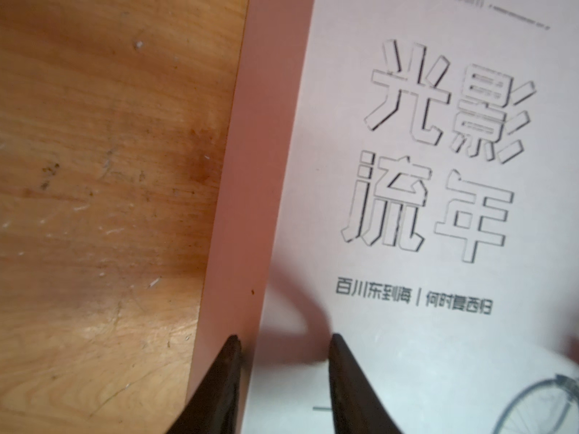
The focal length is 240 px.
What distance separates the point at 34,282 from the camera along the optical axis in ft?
0.323

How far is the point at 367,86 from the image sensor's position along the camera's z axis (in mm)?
87

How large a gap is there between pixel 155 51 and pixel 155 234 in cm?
7.7

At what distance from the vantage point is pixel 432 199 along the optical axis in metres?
0.096

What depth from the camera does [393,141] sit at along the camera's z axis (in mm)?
91

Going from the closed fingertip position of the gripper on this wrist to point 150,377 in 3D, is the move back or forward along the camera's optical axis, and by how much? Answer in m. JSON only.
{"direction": "forward", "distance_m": 0.024}

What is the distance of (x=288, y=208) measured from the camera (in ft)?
0.293

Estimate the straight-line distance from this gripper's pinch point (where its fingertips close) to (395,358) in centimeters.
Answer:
4.7

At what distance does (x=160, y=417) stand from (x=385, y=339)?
11.9 centimetres

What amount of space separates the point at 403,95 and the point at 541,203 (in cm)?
7.5

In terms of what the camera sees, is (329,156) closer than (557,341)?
Yes

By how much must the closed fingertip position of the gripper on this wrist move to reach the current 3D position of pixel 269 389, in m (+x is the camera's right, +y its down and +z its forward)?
(-0.005, 0.013, -0.003)

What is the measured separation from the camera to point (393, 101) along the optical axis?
0.089 meters

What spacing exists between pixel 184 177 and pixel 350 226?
0.079 metres

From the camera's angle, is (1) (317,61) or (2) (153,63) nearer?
(1) (317,61)

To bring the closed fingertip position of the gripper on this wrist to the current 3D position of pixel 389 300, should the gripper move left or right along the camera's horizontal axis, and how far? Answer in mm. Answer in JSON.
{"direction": "right", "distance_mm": 43}

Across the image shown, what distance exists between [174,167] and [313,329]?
9.1 centimetres

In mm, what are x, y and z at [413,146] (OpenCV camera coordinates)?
(46, -25, 92)

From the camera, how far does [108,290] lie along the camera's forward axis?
10.9 cm

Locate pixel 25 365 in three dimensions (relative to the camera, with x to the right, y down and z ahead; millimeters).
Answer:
(-112, 59, 101)

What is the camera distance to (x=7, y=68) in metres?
0.087

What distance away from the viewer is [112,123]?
10.2cm

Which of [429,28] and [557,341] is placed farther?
[557,341]

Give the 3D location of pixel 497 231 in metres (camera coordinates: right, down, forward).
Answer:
(0.084, 0.005, 0.102)

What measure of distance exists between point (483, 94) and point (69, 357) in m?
0.201
